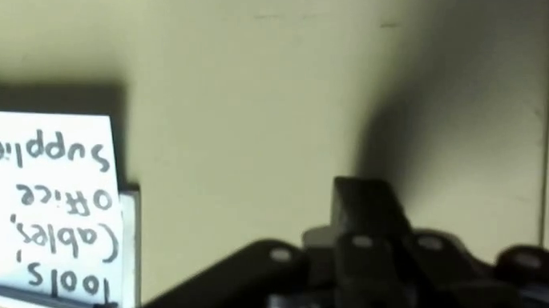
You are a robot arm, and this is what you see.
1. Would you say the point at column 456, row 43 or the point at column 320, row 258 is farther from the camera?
point at column 456, row 43
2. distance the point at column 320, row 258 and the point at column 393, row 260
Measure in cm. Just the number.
1.5
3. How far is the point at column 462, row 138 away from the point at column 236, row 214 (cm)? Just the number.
9.4
